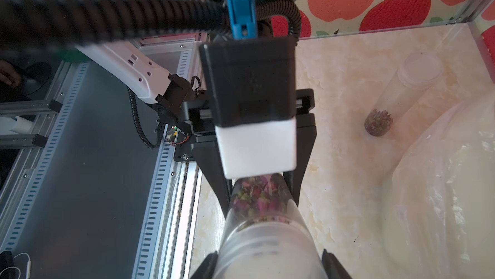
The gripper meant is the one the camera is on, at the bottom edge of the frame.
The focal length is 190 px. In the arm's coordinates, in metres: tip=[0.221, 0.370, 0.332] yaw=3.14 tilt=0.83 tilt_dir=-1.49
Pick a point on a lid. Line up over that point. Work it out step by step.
Lid: pixel (421, 68)
Where the gripper would land: (283, 241)
Offset right in the image ≈ 0.218 m
Offset up in the image ≈ 0.232 m
Image right, in the arm's axes = (cos(yaw), sin(yaw)) = (cos(3.14), sin(3.14)) = (-1.000, 0.002)
Image up, in the arm's axes = (-sin(yaw), cos(yaw)) = (-0.002, -1.000)
Move = offset right · image right + offset up · image up = 0.218 · (-1.000, 0.002) + 0.232 · (-0.002, -1.000) = (-0.218, -0.232) m
New position = tip + move = (0.221, 0.370) + (-0.218, -0.232) = (0.003, 0.138) m
Distance to move = √((-0.218)² + (-0.232)²) = 0.318 m
Lined up to begin with (within 0.02 m)? 0.318 ≥ 0.02, so no
